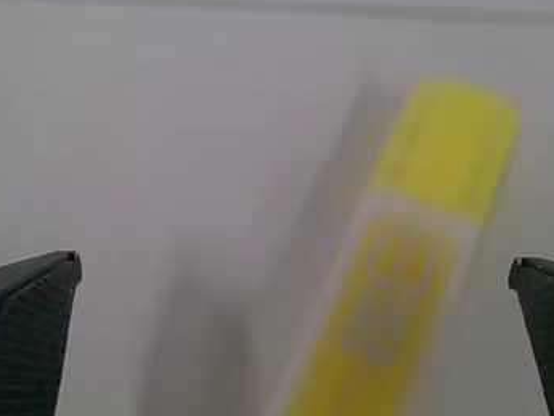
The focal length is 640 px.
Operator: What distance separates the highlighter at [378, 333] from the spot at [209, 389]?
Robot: roughly 3.4 centimeters
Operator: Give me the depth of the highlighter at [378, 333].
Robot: roughly 12.0 centimeters
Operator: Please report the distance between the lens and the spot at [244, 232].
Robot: roughly 14.1 centimeters
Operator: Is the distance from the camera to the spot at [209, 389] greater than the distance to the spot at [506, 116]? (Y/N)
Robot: N
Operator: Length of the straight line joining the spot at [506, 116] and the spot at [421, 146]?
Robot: roughly 2.4 centimeters
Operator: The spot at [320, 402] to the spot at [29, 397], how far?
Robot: roughly 5.5 centimeters
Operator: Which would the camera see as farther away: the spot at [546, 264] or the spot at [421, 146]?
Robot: the spot at [421, 146]
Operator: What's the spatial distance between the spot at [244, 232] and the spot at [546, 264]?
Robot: roughly 6.4 centimeters
